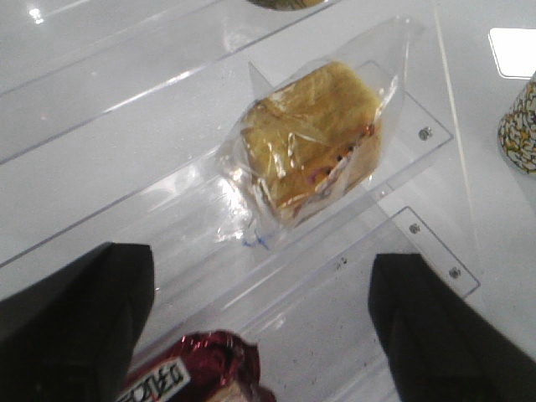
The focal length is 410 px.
In reality, the bread near column 311, row 137 is 78 millimetres wide.
From the lens, the bread near column 311, row 137 is about 202 millimetres away.
